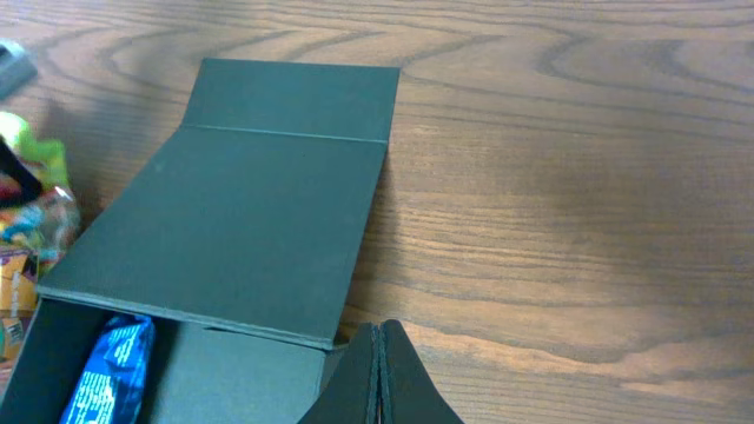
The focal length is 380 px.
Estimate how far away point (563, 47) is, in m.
0.339
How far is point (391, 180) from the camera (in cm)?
32.2
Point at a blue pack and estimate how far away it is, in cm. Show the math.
Pixel: (106, 399)
Endpoints: (88, 362), (143, 388)
Size in pixels = √((143 - 88)² + (388 - 362)²) = 61 px
Physical size ≈ 4.1 cm
Depth = focal length · physical size / size in pixels = 380 · 4.1 / 61 = 25.5 cm
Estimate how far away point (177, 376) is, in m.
0.294
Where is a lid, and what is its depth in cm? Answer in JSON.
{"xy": [218, 247], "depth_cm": 25.9}
